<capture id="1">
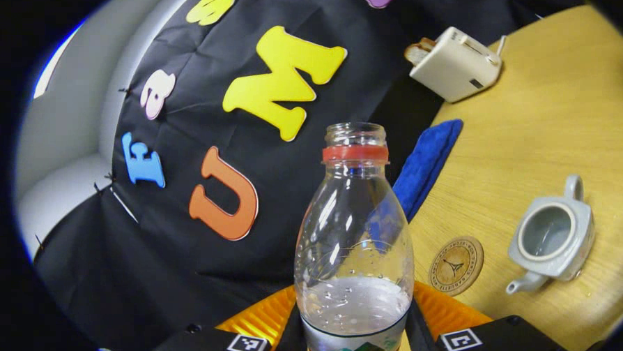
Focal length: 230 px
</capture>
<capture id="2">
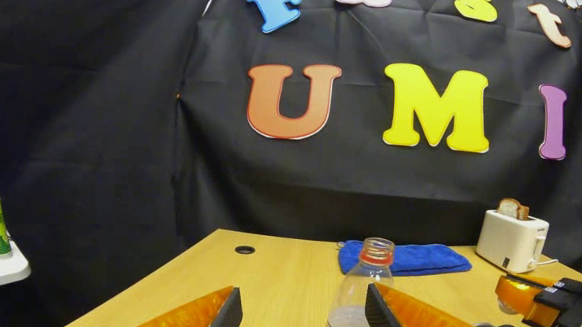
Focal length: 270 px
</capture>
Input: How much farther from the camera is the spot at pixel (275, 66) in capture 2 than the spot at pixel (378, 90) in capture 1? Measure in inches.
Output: 9.9
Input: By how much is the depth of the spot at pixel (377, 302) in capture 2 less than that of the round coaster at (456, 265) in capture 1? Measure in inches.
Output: 4.2
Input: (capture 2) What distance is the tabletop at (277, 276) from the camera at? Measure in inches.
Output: 18.9
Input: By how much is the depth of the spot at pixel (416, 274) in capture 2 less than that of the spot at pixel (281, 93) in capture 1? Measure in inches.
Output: 4.6
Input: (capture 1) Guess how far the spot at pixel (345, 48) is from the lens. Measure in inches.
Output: 21.3
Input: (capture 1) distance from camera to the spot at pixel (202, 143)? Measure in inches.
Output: 27.8
